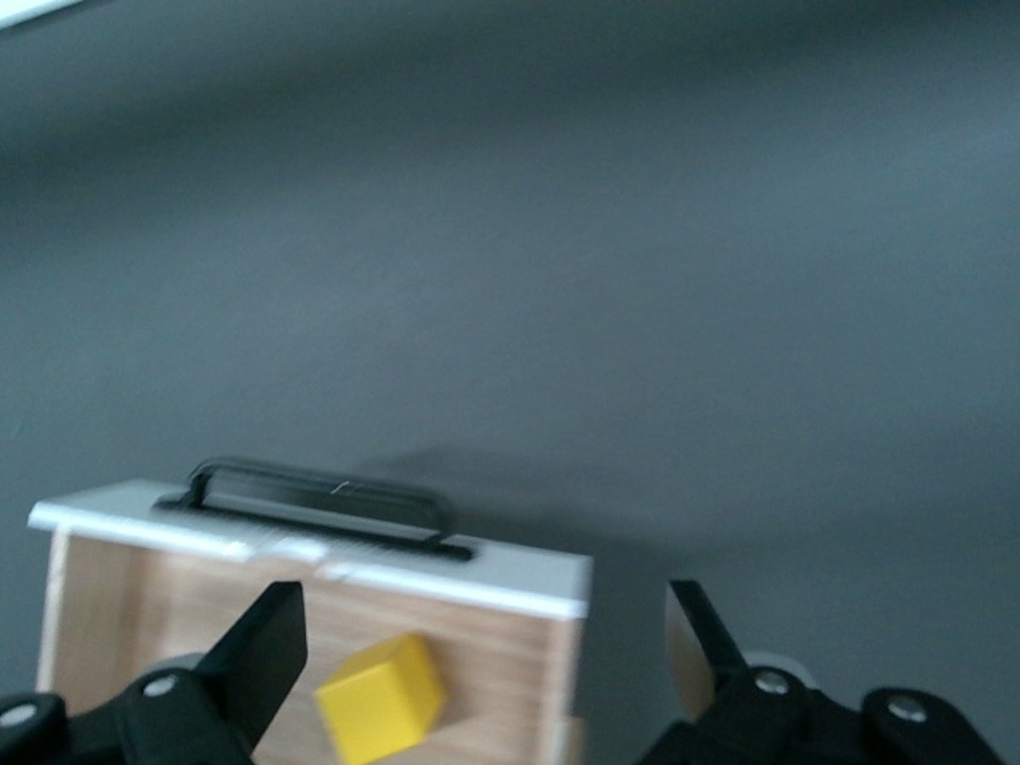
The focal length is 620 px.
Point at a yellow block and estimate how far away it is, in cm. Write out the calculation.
Pixel: (380, 702)
Edge pixels: (325, 722), (438, 677)
Size in pixels = sqrt((438 - 325)**2 + (722 - 677)**2) = 122 px
Actual size ~ 7.3 cm
Depth = focal length * actual size / size in pixels = 620 * 7.3 / 122 = 37.1 cm
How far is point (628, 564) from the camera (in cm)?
48.7
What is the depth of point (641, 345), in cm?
47.2
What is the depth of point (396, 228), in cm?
49.1
